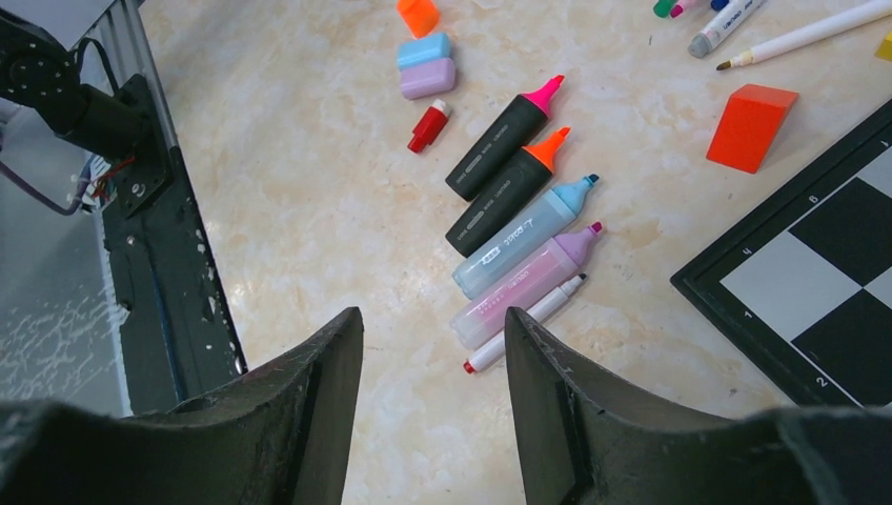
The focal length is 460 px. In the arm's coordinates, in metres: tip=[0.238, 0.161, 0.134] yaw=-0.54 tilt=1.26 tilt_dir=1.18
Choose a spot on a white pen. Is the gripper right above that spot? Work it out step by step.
White pen: pixel (484, 357)
Spot straight below the gripper: (527, 362)
Error right in the image ≈ -0.023 m
Error up in the image ≈ 0.004 m
Image right, in the arm's axes = (cos(yaw), sin(yaw)) = (cos(-0.54), sin(-0.54)) = (0.858, -0.514)
Image up, in the arm's axes = (-sin(yaw), cos(yaw)) = (0.514, 0.858)
Move = error right × image right + error up × image up = -0.023 × (0.858, -0.514) + 0.004 × (0.514, 0.858) = (-0.018, 0.015) m
Target = tip + move = (0.238, 0.161) + (-0.018, 0.015) = (0.220, 0.176) m
Distance to move = √((-0.018)² + 0.015²) = 0.023 m
Lined up (within 0.02 m)? 0.023 ≥ 0.02, so no
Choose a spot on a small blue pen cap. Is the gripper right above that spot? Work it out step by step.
Small blue pen cap: pixel (425, 49)
Spot straight below the gripper: (527, 362)
Error right in the image ≈ -0.056 m
Error up in the image ≈ 0.226 m
Image right, in the arm's axes = (cos(yaw), sin(yaw)) = (cos(-0.54), sin(-0.54)) = (0.858, -0.514)
Image up, in the arm's axes = (-sin(yaw), cos(yaw)) = (0.514, 0.858)
Move = error right × image right + error up × image up = -0.056 × (0.858, -0.514) + 0.226 × (0.514, 0.858) = (0.068, 0.223) m
Target = tip + move = (0.238, 0.161) + (0.068, 0.223) = (0.306, 0.384) m
Distance to move = √(0.068² + 0.223²) = 0.233 m
Lined up (within 0.02 m)? 0.233 ≥ 0.02, so no
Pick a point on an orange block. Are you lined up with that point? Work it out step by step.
Orange block: pixel (759, 104)
Spot straight below the gripper: (527, 362)
Error right in the image ≈ 0.130 m
Error up in the image ≈ 0.112 m
Image right, in the arm's axes = (cos(yaw), sin(yaw)) = (cos(-0.54), sin(-0.54)) = (0.858, -0.514)
Image up, in the arm's axes = (-sin(yaw), cos(yaw)) = (0.514, 0.858)
Move = error right × image right + error up × image up = 0.130 × (0.858, -0.514) + 0.112 × (0.514, 0.858) = (0.169, 0.029) m
Target = tip + move = (0.238, 0.161) + (0.169, 0.029) = (0.407, 0.190) m
Distance to move = √(0.169² + 0.029²) = 0.171 m
Lined up (within 0.02 m)? 0.171 ≥ 0.02, so no
